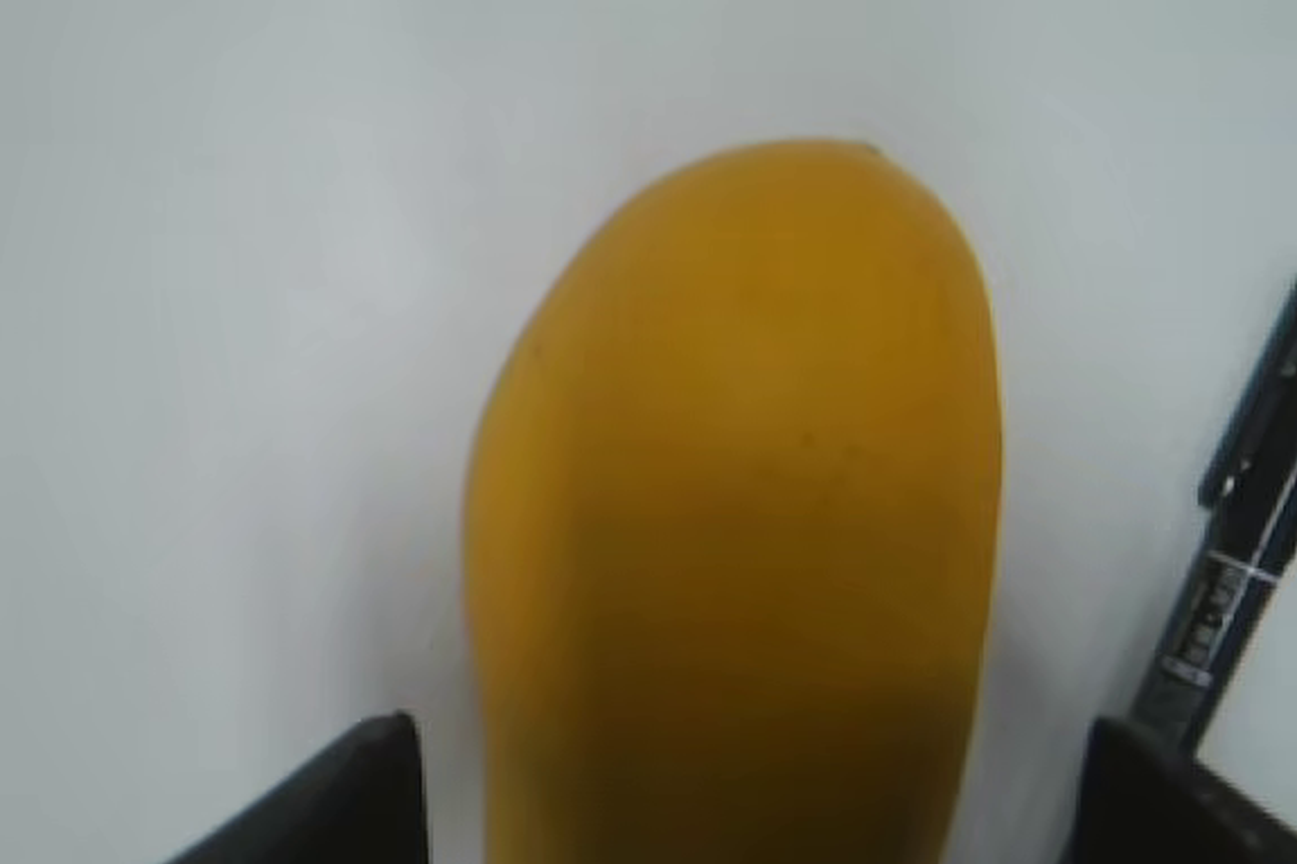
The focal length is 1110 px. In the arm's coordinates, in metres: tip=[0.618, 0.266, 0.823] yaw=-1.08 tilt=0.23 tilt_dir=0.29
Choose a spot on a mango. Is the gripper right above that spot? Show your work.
Mango: at (734, 596)
Spot straight below the gripper: (743, 796)
Gap right in the picture ≈ -0.002 m
Gap up in the picture ≈ 0.024 m
Picture right, in the arm's axes = (cos(yaw), sin(yaw)) = (cos(-1.08), sin(-1.08)) = (0.471, -0.882)
Picture up, in the arm's axes = (-sin(yaw), cos(yaw)) = (0.882, 0.471)
Move = gap right × picture right + gap up × picture up = -0.002 × (0.471, -0.882) + 0.024 × (0.882, 0.471) = (0.020, 0.013) m
Goal = tip + move = (0.618, 0.266) + (0.020, 0.013) = (0.638, 0.279) m
Length of the move = √(0.020² + 0.013²) = 0.024 m
Lined up (within 0.02 m)? 0.024 ≥ 0.02, so no
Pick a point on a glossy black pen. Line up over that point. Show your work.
Glossy black pen: at (1230, 621)
Spot straight below the gripper: (743, 796)
Gap right in the picture ≈ 0.071 m
Gap up in the picture ≈ 0.011 m
Picture right, in the arm's axes = (cos(yaw), sin(yaw)) = (cos(-1.08), sin(-1.08)) = (0.471, -0.882)
Picture up, in the arm's axes = (-sin(yaw), cos(yaw)) = (0.882, 0.471)
Move = gap right × picture right + gap up × picture up = 0.071 × (0.471, -0.882) + 0.011 × (0.882, 0.471) = (0.043, -0.057) m
Goal = tip + move = (0.618, 0.266) + (0.043, -0.057) = (0.661, 0.209) m
Length of the move = √(0.043² + (-0.057)²) = 0.071 m
Lined up before moving (within 0.02 m)? 0.071 ≥ 0.02, so no
